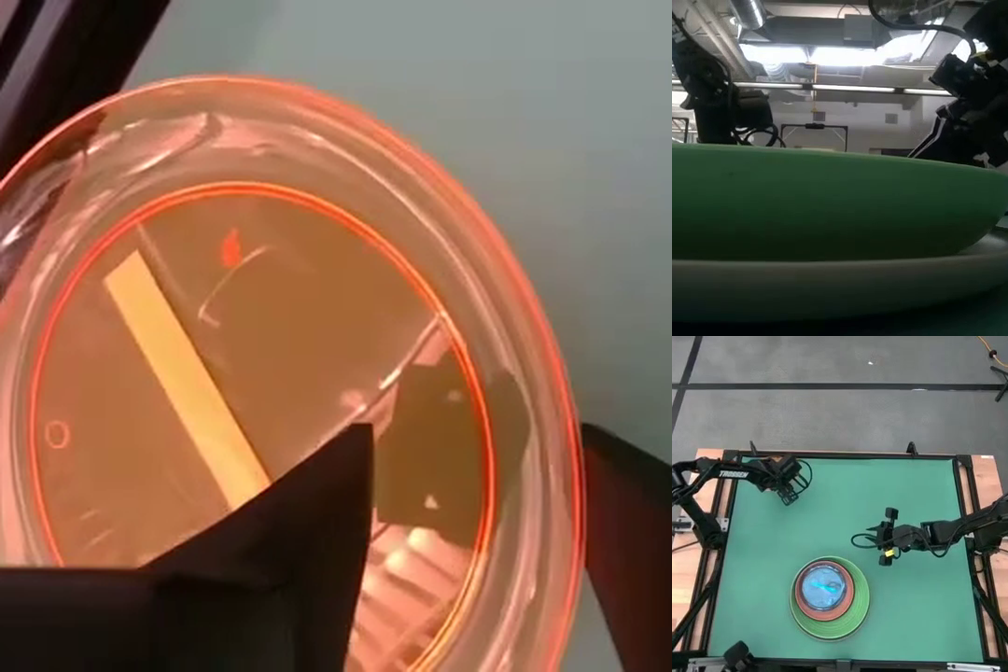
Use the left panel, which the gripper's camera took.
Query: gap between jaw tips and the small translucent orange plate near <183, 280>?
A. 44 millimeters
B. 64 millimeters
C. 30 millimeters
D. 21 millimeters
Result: B.
